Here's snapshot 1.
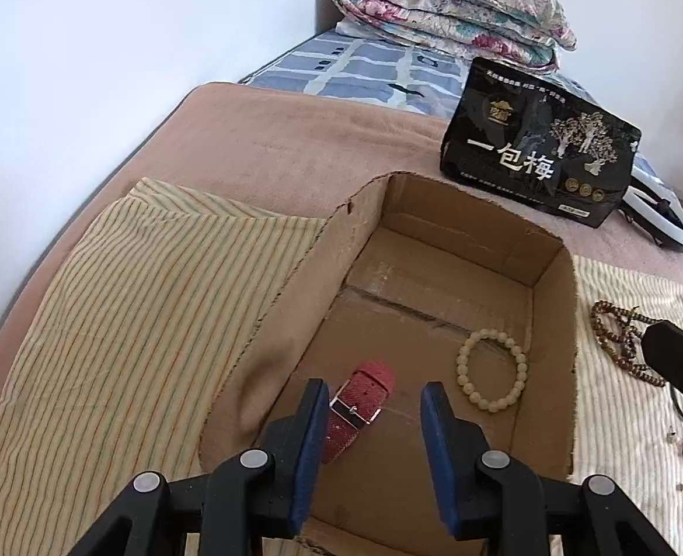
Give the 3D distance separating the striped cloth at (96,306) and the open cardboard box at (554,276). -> Close to 37.1 cm.
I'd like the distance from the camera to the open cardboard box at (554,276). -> The open cardboard box at (554,276) sits about 25.2 cm away.
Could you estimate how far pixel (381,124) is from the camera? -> Somewhere near 47.1 cm.
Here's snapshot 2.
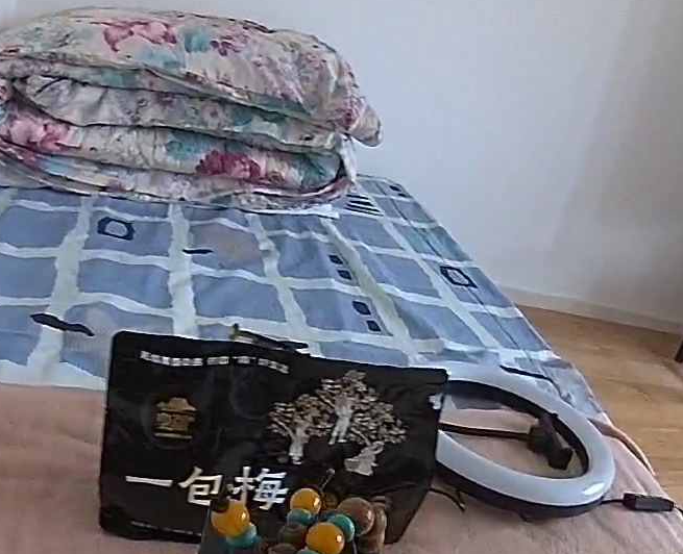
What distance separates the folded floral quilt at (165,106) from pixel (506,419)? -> Roughly 75.3 cm.
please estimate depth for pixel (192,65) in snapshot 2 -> Roughly 100.2 cm.
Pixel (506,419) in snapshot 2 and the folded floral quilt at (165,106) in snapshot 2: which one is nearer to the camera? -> It's pixel (506,419) in snapshot 2.
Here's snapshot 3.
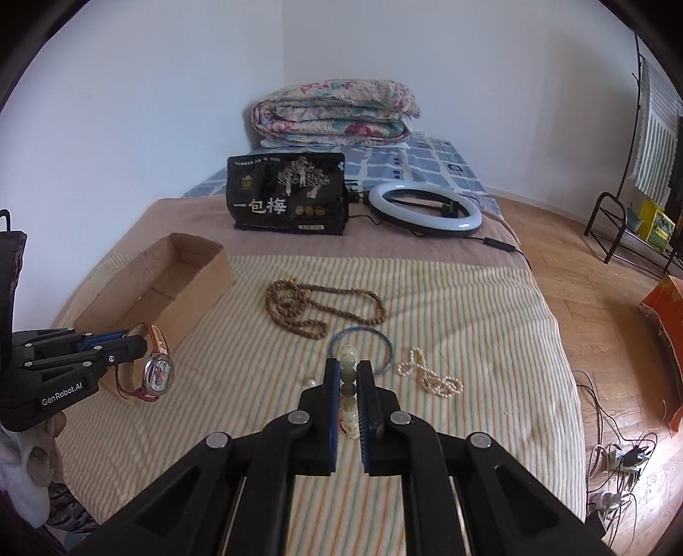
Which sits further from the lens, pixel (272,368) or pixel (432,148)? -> Probably pixel (432,148).
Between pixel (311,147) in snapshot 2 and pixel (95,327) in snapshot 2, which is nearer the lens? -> It looks like pixel (95,327) in snapshot 2 is nearer.
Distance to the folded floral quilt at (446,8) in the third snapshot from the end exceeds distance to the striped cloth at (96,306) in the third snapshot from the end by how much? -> About 55.9 cm.
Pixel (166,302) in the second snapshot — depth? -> Maybe 75.4 cm.
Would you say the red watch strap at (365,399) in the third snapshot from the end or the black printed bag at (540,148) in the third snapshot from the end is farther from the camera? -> That would be the black printed bag.
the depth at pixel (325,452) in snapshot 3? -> Approximately 6.3 cm.
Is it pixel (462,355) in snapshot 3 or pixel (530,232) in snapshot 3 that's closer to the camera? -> Pixel (462,355) in snapshot 3 is nearer.
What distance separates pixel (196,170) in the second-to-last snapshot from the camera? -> 109.6 cm, roughly.
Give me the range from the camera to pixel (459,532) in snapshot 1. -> 5.8 cm, roughly.
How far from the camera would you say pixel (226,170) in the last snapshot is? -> It's about 90.4 cm away.
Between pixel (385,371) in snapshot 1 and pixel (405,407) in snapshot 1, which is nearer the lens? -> Pixel (385,371) in snapshot 1, it seems.
